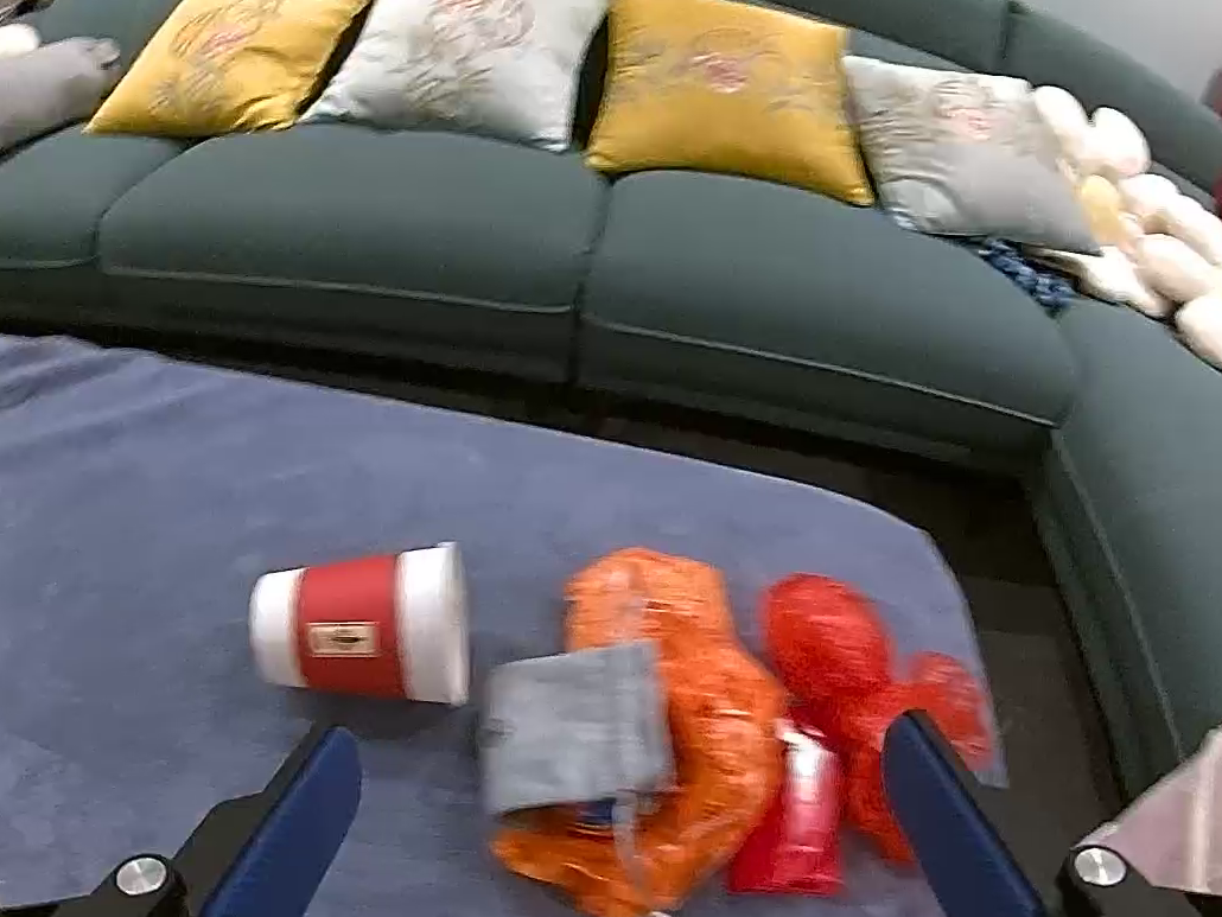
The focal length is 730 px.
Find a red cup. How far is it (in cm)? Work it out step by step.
Position in the image: (379, 626)
Edge pixels: (354, 558), (361, 695)
Size in pixels = √((361 − 354)² + (695 − 558)²) = 137 px
Actual size ≈ 5.7 cm
Distance = focal length × actual size / size in pixels = 730 × 5.7 / 137 = 30.4 cm
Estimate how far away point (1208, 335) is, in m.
0.98
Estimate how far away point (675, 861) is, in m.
0.25
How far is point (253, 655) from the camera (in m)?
0.32
